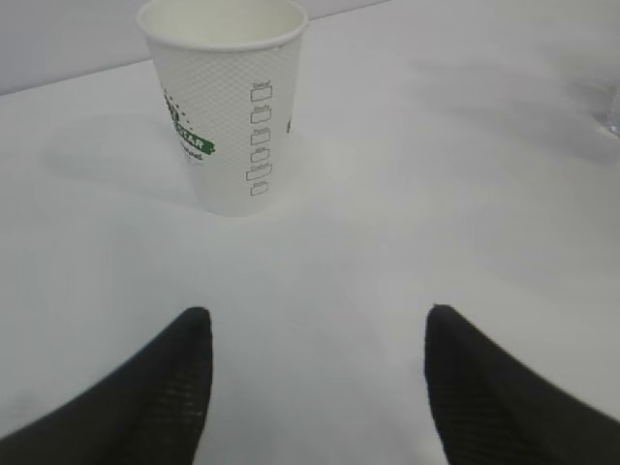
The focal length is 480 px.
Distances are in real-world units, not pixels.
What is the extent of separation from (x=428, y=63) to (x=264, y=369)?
37.5 cm

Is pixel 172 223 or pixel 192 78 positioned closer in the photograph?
pixel 192 78

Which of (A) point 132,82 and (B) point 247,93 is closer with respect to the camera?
(B) point 247,93

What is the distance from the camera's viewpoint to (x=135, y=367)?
88mm

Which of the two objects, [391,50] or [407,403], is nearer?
[407,403]

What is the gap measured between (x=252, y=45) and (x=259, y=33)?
66mm

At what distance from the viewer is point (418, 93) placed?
1.437 ft

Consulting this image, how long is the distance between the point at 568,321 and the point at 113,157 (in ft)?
1.013

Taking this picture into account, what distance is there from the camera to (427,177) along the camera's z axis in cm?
34.3

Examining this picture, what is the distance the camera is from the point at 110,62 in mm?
454

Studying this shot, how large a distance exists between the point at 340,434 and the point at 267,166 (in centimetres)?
15.1

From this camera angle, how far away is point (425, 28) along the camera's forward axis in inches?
21.86

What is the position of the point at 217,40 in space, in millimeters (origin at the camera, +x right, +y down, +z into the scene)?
(-55, -106, 287)

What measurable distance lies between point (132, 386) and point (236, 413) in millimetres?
139

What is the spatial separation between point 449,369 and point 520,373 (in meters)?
0.019

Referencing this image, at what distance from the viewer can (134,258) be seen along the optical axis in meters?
0.275

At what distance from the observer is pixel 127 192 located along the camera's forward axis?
31.9 centimetres

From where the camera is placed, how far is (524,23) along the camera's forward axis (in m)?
0.575

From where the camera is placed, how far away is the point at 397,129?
15.36 inches

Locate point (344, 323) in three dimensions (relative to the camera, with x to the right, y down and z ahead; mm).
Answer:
(18, 55, 246)

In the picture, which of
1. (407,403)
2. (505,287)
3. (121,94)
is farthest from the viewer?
(121,94)

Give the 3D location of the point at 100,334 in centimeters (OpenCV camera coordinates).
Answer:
(-10.3, 5.8, 23.6)

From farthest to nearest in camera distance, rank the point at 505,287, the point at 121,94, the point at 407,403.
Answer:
1. the point at 121,94
2. the point at 505,287
3. the point at 407,403
